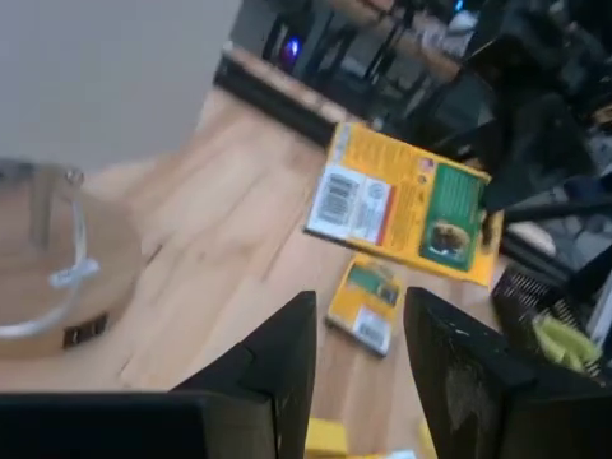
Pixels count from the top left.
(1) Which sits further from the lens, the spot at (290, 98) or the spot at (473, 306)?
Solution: the spot at (290, 98)
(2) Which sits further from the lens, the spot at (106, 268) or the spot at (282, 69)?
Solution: the spot at (282, 69)
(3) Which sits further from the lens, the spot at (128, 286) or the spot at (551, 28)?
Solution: the spot at (128, 286)
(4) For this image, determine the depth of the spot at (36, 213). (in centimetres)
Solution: 28.5 centimetres
